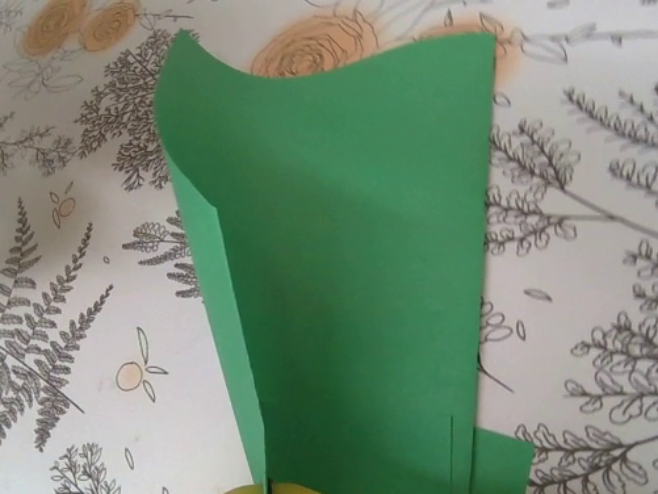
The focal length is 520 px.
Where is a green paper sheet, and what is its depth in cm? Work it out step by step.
Pixel: (332, 187)
Edges: (199, 279), (479, 293)
Span in pixels = √((479 - 199)² + (293 - 279)²) = 280 px
Real span ≈ 6.8 cm
Distance from the camera = focal length · real span / span in pixels = 520 · 6.8 / 280 = 12.6 cm
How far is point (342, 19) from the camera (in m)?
0.15
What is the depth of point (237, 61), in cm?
16.7
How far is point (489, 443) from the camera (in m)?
0.09
